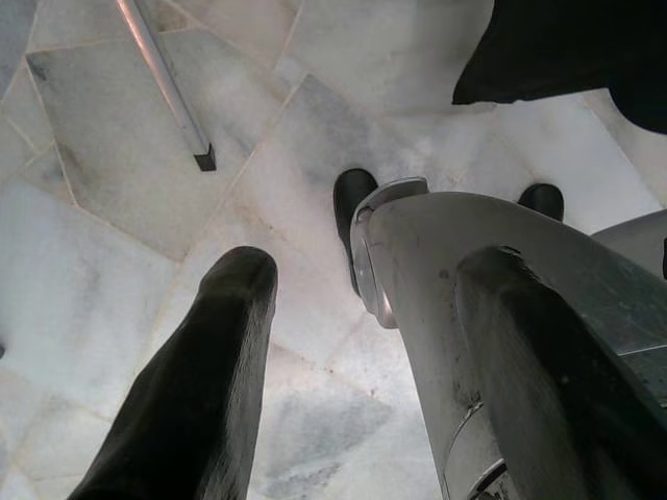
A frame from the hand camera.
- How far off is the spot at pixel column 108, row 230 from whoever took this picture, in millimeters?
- That's 567 millimeters.
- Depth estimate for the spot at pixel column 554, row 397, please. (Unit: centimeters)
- The depth is 6.2 centimeters.
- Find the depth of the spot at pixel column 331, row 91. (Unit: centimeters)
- Somewhere near 53.8 centimeters.
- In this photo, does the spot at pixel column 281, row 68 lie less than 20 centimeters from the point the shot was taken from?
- no
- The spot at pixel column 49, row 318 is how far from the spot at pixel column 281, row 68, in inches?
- Roughly 18.5 inches in a straight line.
